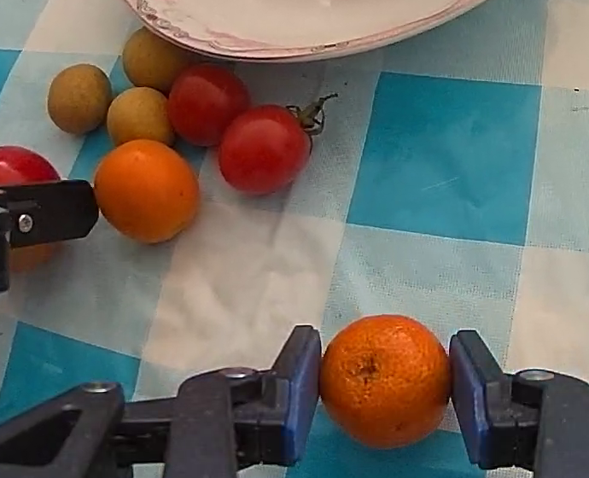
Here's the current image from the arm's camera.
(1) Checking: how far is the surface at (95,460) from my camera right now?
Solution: Depth: 75mm.
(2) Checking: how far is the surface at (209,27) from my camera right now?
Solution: Depth: 219mm.
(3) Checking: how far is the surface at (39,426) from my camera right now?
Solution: Depth: 83mm.
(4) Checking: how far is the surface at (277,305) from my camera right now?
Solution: Depth: 196mm.
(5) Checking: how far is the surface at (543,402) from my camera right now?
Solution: Depth: 89mm.
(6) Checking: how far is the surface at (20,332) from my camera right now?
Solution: Depth: 218mm.
